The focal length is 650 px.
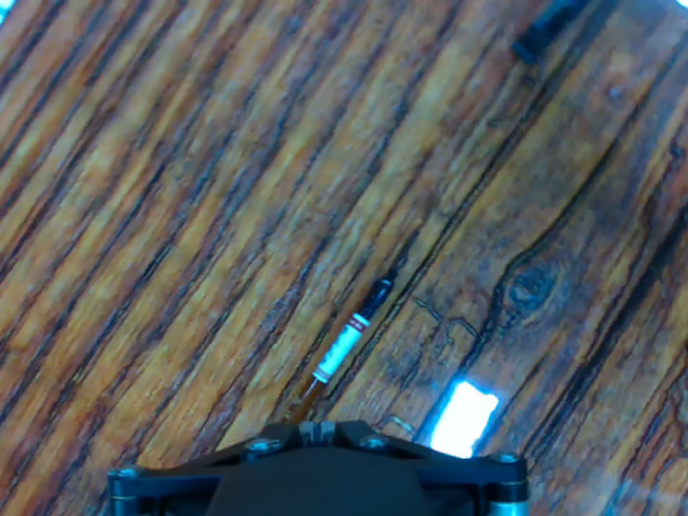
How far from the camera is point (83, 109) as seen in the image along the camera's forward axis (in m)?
0.311

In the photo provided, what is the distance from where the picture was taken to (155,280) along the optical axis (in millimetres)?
310

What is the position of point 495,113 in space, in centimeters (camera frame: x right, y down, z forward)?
(7.5, -7.2, 32.7)

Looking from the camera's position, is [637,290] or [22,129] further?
[637,290]

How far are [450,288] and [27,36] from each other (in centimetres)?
23.9

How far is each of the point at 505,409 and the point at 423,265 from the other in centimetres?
8.1

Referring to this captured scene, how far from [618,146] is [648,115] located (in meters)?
0.022

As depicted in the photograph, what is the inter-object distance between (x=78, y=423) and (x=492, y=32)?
278 mm

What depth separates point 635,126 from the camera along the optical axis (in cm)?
33.2

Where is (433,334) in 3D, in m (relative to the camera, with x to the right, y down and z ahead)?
(0.044, 0.038, 0.320)

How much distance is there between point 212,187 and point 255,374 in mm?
94

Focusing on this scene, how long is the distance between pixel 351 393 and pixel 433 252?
80 millimetres

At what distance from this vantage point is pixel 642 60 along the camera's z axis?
0.333 meters

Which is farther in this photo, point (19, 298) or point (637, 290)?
point (637, 290)

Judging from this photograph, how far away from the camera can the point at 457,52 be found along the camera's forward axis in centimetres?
32.7

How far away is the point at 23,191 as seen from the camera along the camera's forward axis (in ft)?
1.007

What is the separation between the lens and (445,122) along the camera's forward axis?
12.78 inches

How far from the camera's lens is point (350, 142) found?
1.052ft

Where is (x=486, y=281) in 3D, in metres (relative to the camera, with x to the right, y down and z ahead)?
(0.071, 0.012, 0.323)

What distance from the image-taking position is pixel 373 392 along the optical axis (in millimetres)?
317
